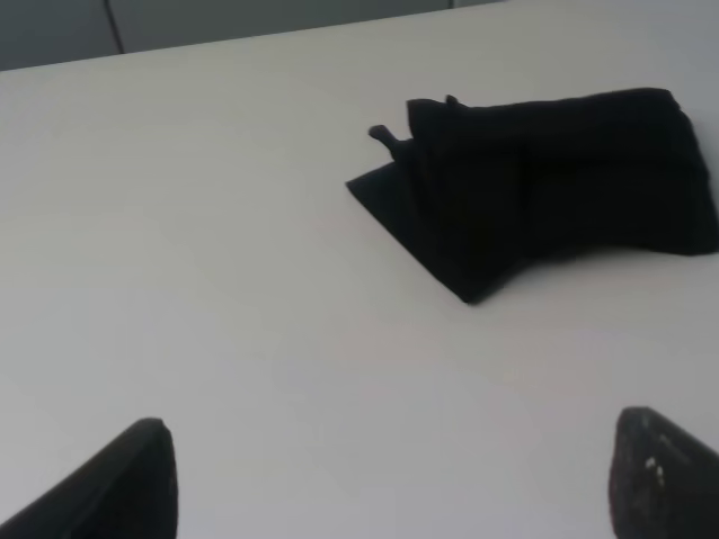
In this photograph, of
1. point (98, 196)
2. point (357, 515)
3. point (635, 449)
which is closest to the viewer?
point (635, 449)

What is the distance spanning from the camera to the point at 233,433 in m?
0.40

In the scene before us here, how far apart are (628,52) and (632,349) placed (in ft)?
1.23

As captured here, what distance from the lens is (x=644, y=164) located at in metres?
0.50

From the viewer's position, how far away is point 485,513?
36.5 cm

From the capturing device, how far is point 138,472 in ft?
0.34

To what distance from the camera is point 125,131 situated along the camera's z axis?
0.58m

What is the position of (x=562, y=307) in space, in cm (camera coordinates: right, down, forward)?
(13.6, 2.6, 45.8)

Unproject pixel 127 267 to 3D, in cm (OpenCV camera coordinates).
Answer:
(-16.2, -0.2, 48.4)

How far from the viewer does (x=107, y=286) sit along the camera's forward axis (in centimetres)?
47.2

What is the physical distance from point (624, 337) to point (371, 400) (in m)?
0.17

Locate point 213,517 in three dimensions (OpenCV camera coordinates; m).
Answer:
(-0.078, 0.133, 0.369)

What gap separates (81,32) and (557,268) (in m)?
0.55

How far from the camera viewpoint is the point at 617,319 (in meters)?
0.45

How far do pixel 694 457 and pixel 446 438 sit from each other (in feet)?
1.00

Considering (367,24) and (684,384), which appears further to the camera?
(367,24)

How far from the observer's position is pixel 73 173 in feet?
1.78

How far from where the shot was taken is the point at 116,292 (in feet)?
1.54

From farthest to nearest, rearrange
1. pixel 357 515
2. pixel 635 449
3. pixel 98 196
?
1. pixel 98 196
2. pixel 357 515
3. pixel 635 449

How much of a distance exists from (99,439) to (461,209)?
274 millimetres

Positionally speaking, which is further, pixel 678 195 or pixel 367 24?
pixel 367 24

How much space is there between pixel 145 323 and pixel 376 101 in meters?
0.29

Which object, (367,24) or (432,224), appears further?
(367,24)
